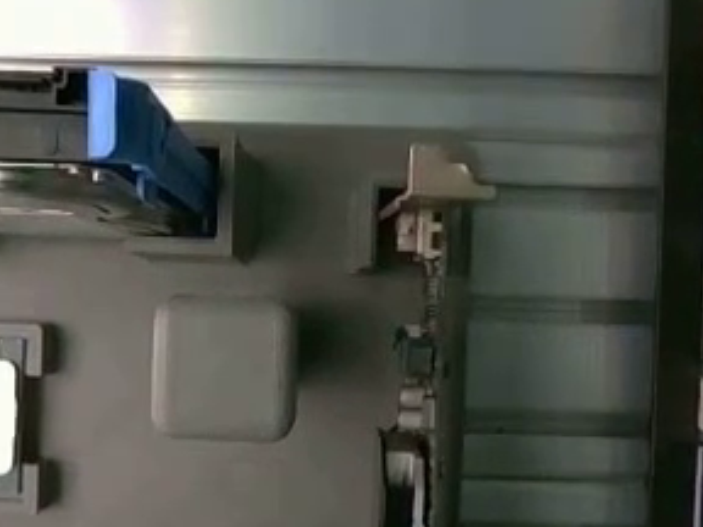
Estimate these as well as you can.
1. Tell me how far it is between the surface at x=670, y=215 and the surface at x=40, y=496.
Approximately 233 millimetres.
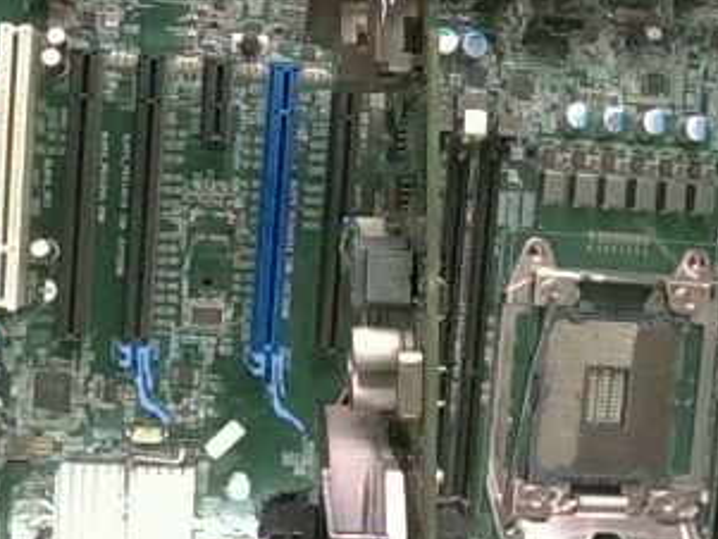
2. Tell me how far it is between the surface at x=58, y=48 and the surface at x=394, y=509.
Approximately 209 millimetres.
